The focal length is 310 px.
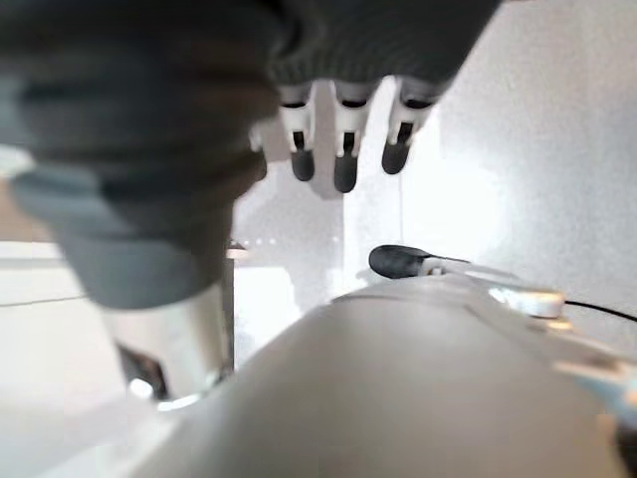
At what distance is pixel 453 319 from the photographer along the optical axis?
11.4 centimetres

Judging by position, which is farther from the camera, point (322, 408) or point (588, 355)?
point (588, 355)

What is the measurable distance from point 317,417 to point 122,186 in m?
0.056

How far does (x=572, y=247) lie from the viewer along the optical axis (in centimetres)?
52.5

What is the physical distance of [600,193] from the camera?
0.513 meters

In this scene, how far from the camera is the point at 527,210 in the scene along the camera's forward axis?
0.545 m

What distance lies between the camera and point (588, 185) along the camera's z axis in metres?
0.518

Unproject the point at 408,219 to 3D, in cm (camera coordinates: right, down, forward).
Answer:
(20.3, -6.7, 60.7)

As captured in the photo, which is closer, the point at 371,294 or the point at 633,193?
the point at 371,294

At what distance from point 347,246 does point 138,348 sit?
0.593 m

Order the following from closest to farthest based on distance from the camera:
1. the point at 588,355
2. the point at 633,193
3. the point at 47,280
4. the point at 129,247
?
1. the point at 129,247
2. the point at 588,355
3. the point at 47,280
4. the point at 633,193

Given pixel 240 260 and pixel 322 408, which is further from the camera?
pixel 240 260

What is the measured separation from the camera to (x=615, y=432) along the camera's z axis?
0.220 feet

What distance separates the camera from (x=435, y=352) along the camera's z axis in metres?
0.090

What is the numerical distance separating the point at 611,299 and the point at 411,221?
0.337 meters

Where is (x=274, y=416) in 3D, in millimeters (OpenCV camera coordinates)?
(-6, 33, 65)

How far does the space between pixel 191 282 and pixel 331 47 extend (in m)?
0.058

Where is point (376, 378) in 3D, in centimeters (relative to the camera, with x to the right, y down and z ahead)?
(1.8, 3.0, 7.6)

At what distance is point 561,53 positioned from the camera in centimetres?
52.7

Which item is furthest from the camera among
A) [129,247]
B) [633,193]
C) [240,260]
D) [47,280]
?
[240,260]

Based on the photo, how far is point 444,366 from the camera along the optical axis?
0.274ft

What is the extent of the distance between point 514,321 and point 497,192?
1.608ft

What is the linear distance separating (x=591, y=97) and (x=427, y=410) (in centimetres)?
70.0
